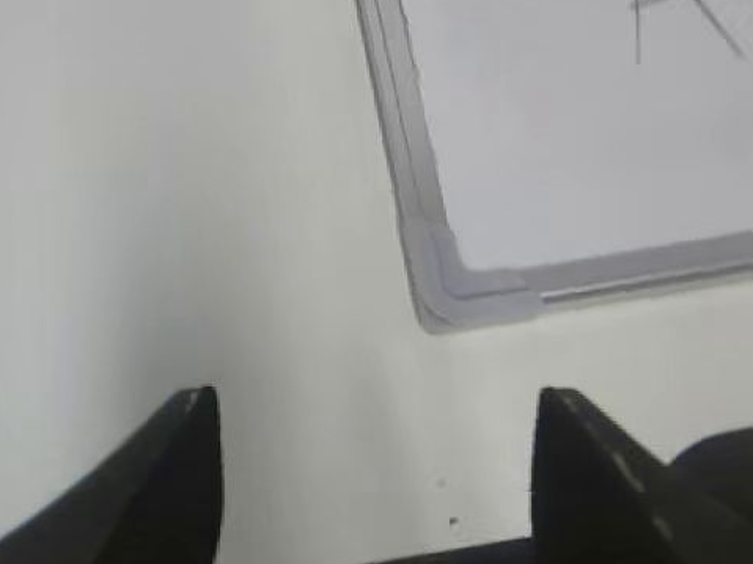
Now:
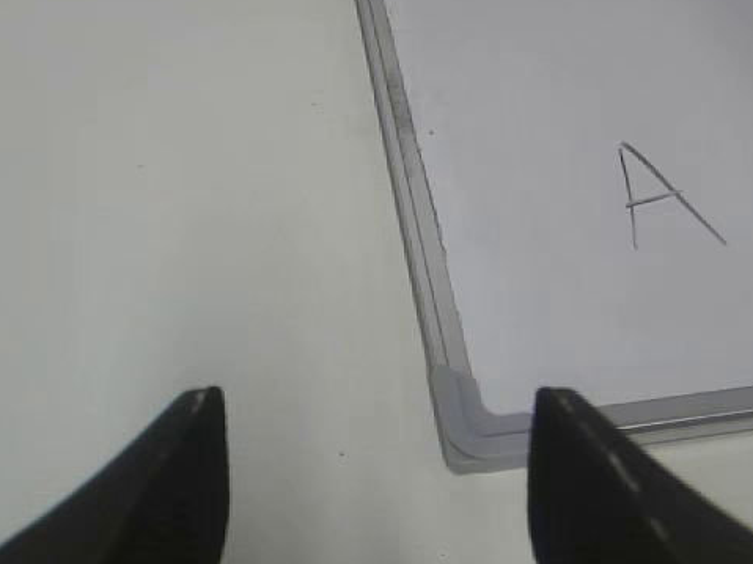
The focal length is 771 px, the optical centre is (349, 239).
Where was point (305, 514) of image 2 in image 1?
[267, 386]
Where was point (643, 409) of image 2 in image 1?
[637, 259]
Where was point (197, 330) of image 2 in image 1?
[126, 176]
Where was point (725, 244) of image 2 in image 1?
[742, 55]
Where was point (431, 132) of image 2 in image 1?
out of view
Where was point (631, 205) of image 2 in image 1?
[636, 5]
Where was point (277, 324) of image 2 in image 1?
[221, 166]
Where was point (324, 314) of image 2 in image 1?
[276, 153]
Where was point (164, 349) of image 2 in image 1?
[89, 200]
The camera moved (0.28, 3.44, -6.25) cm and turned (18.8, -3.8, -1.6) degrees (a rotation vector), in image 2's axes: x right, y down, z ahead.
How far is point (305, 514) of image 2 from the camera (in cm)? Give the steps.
Same point in image 1: (267, 386)
Lens distortion: small
Corrected for the turn = (267, 386) rotated by (-18.8, 3.8, 1.6) degrees = (303, 673)
Parallax in y = 673 - 514 = 159 px
Pixels from centre = 673 - 239 = 434 px
Depth = (focal length * move down - pixels from centre * move ahead) / parallax = (771 * 3.44 - 434 * (-6.25)) / 159 = (2652.24 - (-2712.5)) / 159 = 5364.74 / 159 = 33.7 cm
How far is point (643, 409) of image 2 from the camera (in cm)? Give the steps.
Same point in image 1: (637, 259)
Lens distortion: small
Corrected for the turn = (637, 259) rotated by (-18.8, 3.8, 1.6) degrees = (715, 539)
Parallax in y = 539 - 409 = 130 px
Pixels from centre = 539 - 239 = 300 px
Depth = (focal length * move down - pixels from centre * move ahead) / parallax = (771 * 3.44 - 300 * (-6.25)) / 130 = (2652.24 - (-1875)) / 130 = 4527.24 / 130 = 34.8 cm
